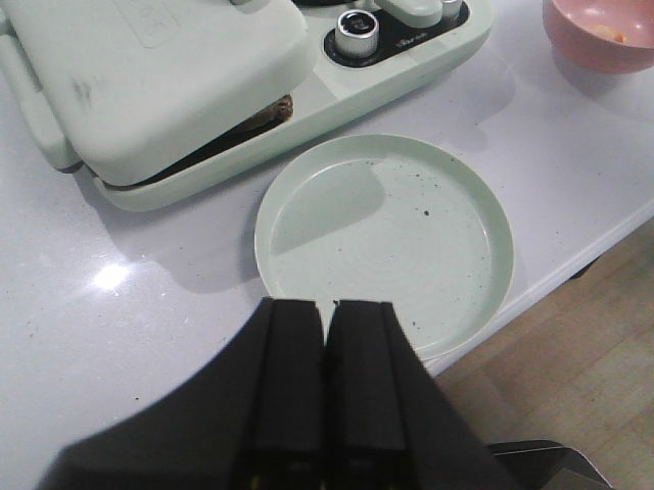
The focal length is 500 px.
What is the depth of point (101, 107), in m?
0.302
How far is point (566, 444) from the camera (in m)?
0.994
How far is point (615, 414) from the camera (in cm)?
102.2
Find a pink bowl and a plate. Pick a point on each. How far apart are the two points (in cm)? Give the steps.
Pink bowl: pixel (568, 19), depth ≈ 42.3 cm
Plate: pixel (373, 216), depth ≈ 38.4 cm
Gap in the image plane ≈ 23.5 cm
Depth gap = 42.3 - 38.4 = 3.9 cm
Straight-line distance = √(gap in the image plane² + depth gap²) = √(23.5² + 3.9²) = 23.8 cm
